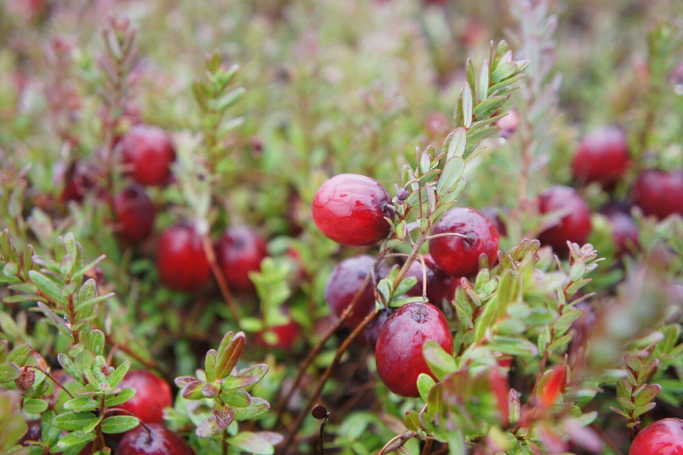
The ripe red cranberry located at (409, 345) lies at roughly 12 centimeters from the camera.
